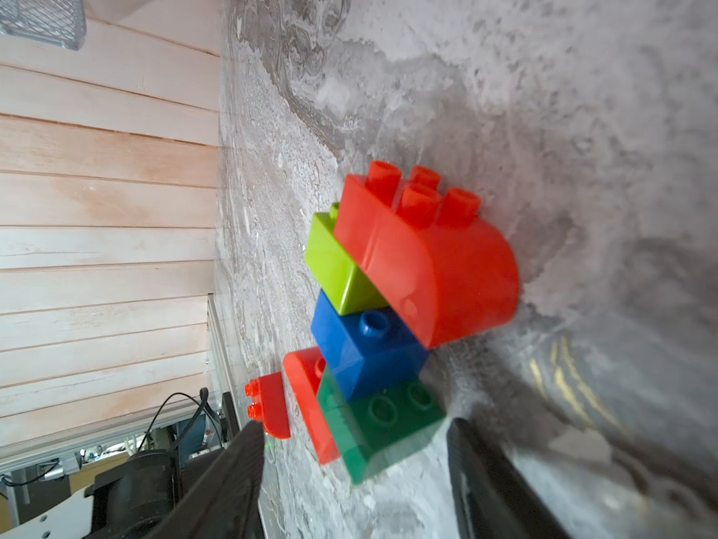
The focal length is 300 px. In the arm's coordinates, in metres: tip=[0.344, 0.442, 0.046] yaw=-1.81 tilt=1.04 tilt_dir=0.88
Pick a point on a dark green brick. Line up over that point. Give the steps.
Dark green brick: pixel (385, 415)
Spot straight below the gripper: (360, 437)
Error right in the image: about 0.006 m
Error up in the image: about 0.008 m
Image right, in the arm's axes = (cos(yaw), sin(yaw)) = (cos(-1.81), sin(-1.81)) = (-0.237, -0.972)
Image up, in the arm's axes = (-sin(yaw), cos(yaw)) = (0.972, -0.237)
Move = error right * image right + error up * image up = 0.006 * (-0.237, -0.972) + 0.008 * (0.972, -0.237) = (0.006, -0.008) m
Goal = tip + move = (0.344, 0.442) + (0.006, -0.008) = (0.350, 0.434) m
Distance to move = sqrt(0.006^2 + (-0.008)^2) = 0.010 m
Lined up before moving (within 0.02 m)? 0.010 < 0.02, so yes
